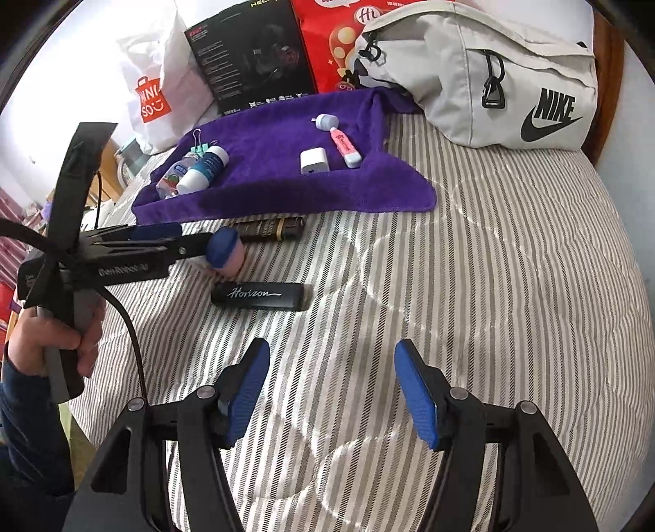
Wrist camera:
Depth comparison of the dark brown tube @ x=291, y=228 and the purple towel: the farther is the purple towel.
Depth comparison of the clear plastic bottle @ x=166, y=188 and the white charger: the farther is the clear plastic bottle.
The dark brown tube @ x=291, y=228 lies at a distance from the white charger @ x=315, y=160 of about three inches.
